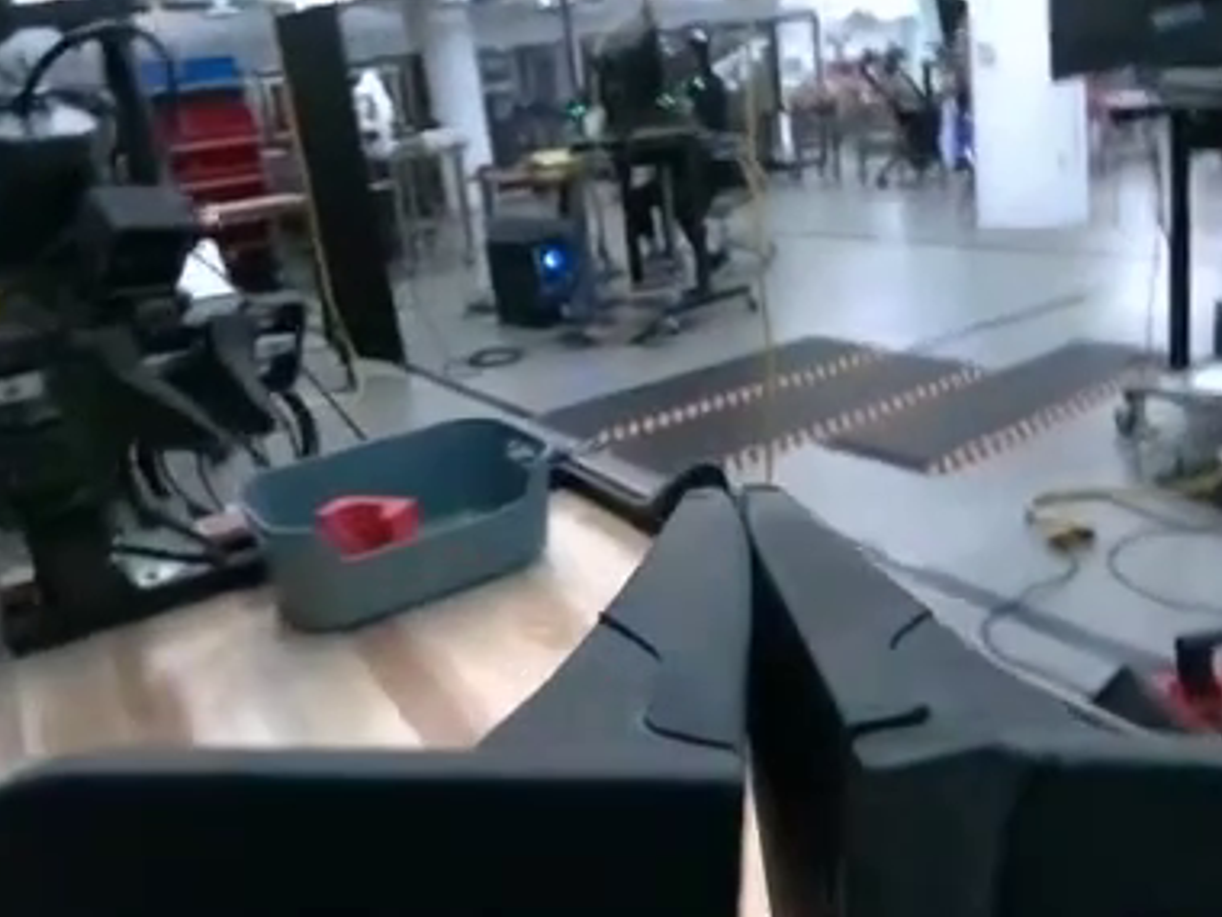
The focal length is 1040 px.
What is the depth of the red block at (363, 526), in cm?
71.8
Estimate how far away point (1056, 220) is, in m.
6.028
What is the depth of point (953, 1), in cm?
609.8
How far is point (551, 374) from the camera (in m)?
5.010
